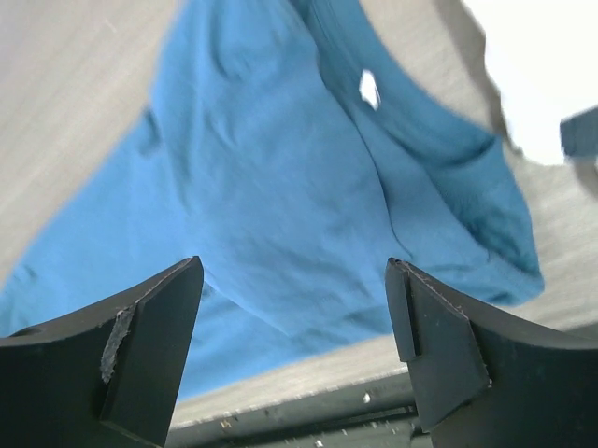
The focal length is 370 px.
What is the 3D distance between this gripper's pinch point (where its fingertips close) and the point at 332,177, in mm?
126

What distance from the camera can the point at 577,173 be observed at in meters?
0.216

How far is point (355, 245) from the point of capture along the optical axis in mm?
267

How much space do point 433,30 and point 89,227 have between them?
1.187ft

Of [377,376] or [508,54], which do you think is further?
[377,376]

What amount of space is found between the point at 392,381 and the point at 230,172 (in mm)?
218

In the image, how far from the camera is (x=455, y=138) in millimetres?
228

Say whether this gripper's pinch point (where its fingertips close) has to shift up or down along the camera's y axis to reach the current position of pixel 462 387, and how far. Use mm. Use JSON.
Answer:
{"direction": "down", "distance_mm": 20}

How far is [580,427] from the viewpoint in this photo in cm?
5.3

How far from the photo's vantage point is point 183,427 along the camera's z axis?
0.421 meters

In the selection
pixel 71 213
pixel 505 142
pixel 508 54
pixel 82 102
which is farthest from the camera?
pixel 71 213

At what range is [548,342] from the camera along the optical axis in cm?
6.4

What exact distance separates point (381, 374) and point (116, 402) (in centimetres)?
26.1

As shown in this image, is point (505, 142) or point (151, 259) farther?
point (151, 259)

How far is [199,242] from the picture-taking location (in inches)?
12.91

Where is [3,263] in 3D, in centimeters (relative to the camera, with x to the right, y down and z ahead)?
(-38.3, 5.2, 46.6)

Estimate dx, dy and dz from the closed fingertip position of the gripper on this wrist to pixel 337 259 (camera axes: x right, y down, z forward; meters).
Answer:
(0.031, 0.009, 0.126)

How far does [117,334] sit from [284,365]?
27.6 centimetres

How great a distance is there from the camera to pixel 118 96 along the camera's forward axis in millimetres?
328

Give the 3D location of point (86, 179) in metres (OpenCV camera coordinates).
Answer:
(-0.218, -0.045, 0.370)

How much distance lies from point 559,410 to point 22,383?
0.083 metres

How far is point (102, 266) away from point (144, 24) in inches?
9.60

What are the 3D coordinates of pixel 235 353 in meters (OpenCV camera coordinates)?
(-0.062, 0.124, 0.349)

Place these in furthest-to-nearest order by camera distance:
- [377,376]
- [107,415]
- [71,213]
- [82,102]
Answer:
1. [71,213]
2. [82,102]
3. [377,376]
4. [107,415]

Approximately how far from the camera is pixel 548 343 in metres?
0.063

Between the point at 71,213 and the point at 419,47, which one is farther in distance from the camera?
the point at 71,213

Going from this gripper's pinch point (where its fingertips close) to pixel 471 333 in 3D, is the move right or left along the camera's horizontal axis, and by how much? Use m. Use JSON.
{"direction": "right", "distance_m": 0.040}
